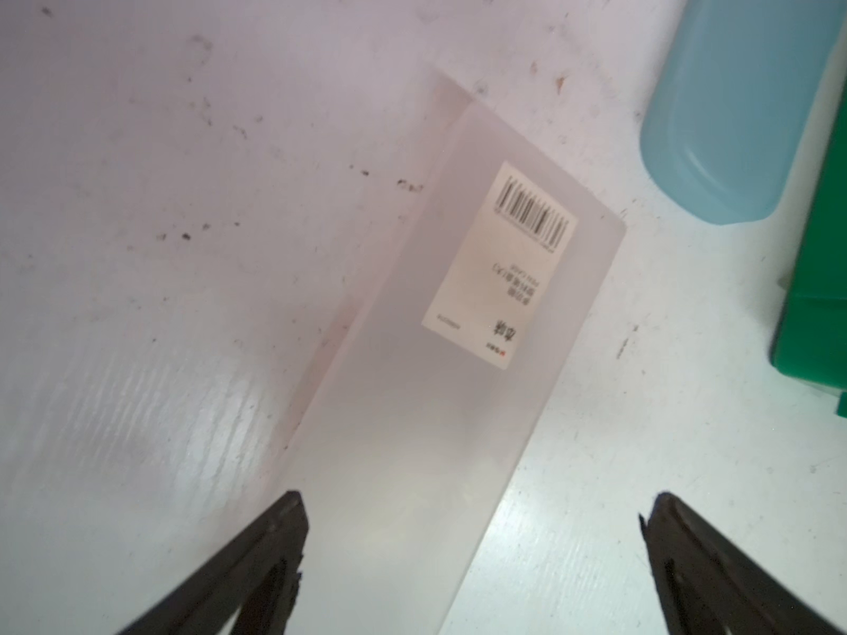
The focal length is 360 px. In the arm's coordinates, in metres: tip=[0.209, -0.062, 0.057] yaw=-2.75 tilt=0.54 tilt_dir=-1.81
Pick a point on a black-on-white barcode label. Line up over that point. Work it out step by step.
Black-on-white barcode label: at (507, 259)
Going straight down, the gripper lands at: (448, 466)
Offset right in the picture ≈ 0.017 m
Offset up in the picture ≈ 0.065 m
Picture right, in the arm's axes = (cos(yaw), sin(yaw)) = (cos(-2.75), sin(-2.75)) = (-0.924, -0.382)
Picture up, in the arm's axes = (-sin(yaw), cos(yaw)) = (0.382, -0.924)
Move = offset right × picture right + offset up × picture up = 0.017 × (-0.924, -0.382) + 0.065 × (0.382, -0.924) = (0.009, -0.067) m
Target = tip + move = (0.209, -0.062) + (0.009, -0.067) = (0.218, -0.129) m
Length of the move = √(0.009² + (-0.067)²) = 0.068 m
Lined up already (within 0.02 m)? 0.068 ≥ 0.02, so no
